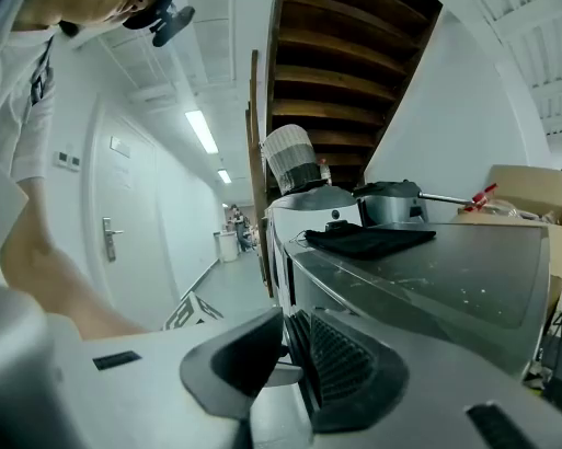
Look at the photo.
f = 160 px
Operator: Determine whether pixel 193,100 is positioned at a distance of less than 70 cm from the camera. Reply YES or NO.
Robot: NO
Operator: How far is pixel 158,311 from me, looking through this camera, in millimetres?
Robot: Maybe 1387 mm.
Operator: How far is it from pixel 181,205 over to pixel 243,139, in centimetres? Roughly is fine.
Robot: It's about 164 cm.
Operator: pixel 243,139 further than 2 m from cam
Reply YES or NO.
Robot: YES
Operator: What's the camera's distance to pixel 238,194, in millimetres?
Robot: It's about 4148 mm away.
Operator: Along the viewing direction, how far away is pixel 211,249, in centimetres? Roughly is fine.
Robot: Around 382 cm.
